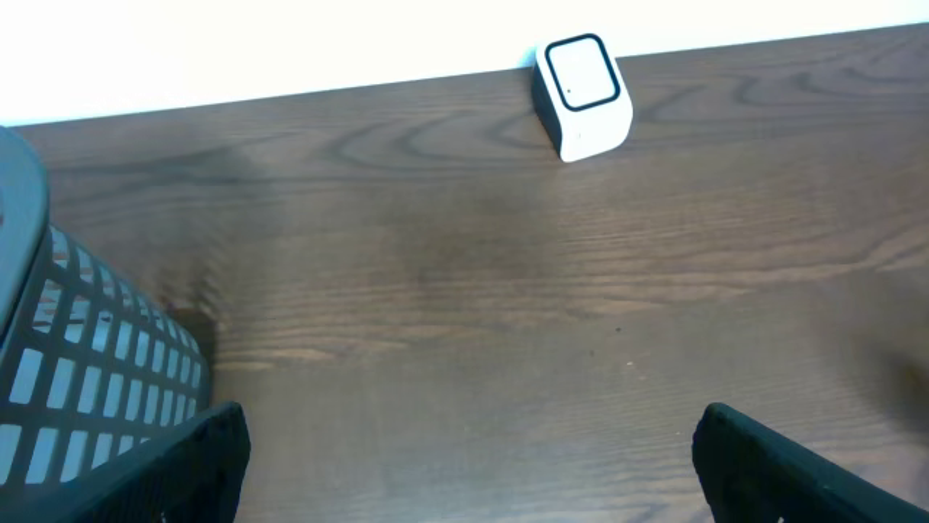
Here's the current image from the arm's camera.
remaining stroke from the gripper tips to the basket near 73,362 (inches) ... 5.4
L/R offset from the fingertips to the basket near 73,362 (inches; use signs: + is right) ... -8.7
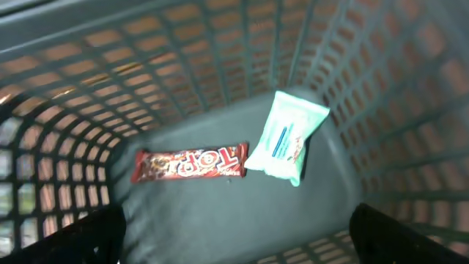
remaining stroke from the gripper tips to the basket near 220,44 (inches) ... 7.6
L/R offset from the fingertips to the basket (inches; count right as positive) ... -0.6
